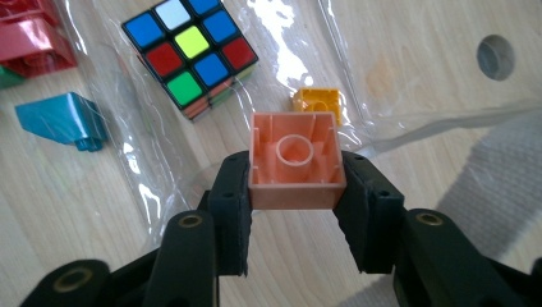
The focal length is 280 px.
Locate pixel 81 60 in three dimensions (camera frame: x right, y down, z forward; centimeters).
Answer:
(-13.3, -6.5, 19.3)

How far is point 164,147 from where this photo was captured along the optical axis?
0.21 metres

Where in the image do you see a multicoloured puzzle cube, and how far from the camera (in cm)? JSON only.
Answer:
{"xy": [188, 55], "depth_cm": 15.5}

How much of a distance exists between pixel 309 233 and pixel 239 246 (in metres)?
0.17

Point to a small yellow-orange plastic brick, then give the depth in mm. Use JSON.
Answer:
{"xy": [317, 102], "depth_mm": 212}

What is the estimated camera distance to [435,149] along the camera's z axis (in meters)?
0.27

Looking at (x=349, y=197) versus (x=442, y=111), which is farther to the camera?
(x=442, y=111)

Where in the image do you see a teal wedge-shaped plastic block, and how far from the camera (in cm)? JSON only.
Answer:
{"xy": [60, 119], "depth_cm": 16.3}

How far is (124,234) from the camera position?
19.9cm

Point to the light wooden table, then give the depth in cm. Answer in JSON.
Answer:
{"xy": [58, 210], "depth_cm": 18.9}

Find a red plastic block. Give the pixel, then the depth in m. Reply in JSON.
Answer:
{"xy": [28, 37], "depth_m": 0.159}

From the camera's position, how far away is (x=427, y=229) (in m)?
0.06

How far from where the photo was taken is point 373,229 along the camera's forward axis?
71mm

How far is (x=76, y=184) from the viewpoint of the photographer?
0.629ft

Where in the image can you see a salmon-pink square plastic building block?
(295, 159)

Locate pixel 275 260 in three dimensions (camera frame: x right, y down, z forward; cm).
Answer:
(0.4, 8.6, 22.5)

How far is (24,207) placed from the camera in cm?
18.4

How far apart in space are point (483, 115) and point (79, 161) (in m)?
0.36

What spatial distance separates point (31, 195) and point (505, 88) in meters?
0.43

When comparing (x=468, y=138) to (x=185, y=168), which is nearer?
(x=185, y=168)

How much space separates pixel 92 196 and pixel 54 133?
0.05 m

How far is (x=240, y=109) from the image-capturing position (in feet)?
0.72

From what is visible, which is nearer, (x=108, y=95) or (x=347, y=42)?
(x=108, y=95)
